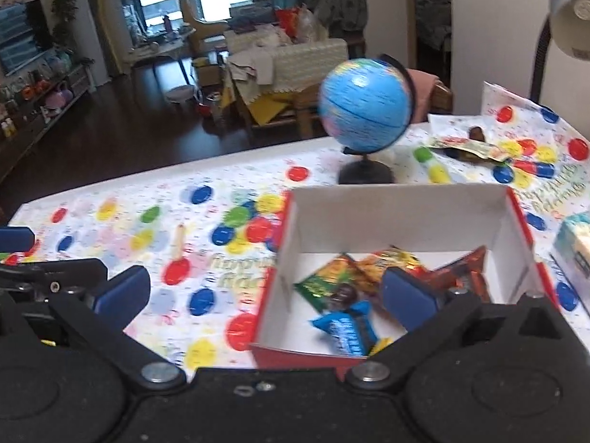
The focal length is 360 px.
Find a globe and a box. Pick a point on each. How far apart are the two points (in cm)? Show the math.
Globe: at (363, 113), depth ≈ 46.3 cm
Box: at (399, 209), depth ≈ 41.5 cm
Offset in the image plane ≈ 13.0 cm
Depth offset = 46.3 − 41.5 = 4.8 cm
Distance = √(offset in the image plane² + depth offset²) = √(13.0² + 4.8²) = 13.9 cm
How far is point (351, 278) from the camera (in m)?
0.42
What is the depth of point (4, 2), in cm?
264.9
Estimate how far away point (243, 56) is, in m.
2.00
